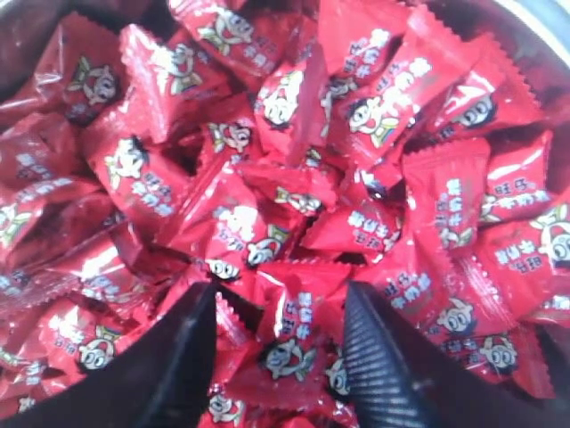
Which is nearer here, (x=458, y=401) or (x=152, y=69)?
(x=458, y=401)

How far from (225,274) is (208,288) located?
25 mm

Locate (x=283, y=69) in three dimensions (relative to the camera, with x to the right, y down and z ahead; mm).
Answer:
(0, -36, 123)

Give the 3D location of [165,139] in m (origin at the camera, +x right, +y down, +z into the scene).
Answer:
(-0.033, -0.016, 0.122)

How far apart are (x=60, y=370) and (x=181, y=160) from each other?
89mm

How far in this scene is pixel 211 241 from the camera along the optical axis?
0.128 m

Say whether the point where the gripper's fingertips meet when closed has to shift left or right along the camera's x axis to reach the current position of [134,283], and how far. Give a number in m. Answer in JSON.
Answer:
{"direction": "left", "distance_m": 0.042}

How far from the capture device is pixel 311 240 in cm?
13.3

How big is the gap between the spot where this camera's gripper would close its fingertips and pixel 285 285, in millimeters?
9

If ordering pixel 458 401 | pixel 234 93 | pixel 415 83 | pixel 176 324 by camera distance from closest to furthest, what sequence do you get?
1. pixel 458 401
2. pixel 176 324
3. pixel 415 83
4. pixel 234 93

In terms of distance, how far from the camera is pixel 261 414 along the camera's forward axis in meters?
0.139

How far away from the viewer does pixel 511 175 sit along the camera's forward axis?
5.06 inches

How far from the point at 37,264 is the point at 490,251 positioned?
0.133m

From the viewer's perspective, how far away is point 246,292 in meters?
0.134

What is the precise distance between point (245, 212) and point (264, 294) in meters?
0.026

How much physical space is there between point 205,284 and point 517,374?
10.5cm

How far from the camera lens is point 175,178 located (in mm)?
126

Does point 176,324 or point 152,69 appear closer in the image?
point 176,324

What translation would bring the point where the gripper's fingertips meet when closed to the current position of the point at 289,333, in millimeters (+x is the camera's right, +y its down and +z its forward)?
(2, 7, 4)

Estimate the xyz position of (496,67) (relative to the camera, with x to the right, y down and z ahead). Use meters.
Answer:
(0.056, -0.034, 0.116)

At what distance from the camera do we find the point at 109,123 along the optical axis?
5.13 inches

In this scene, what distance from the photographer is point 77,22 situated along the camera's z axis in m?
0.121

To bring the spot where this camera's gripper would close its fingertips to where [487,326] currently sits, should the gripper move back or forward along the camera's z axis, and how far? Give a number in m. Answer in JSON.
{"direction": "forward", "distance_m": 0.021}

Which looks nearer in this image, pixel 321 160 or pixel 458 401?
pixel 458 401

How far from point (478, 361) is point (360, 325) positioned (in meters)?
0.067

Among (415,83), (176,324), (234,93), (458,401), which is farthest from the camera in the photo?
(234,93)

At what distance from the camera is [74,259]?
0.122 metres
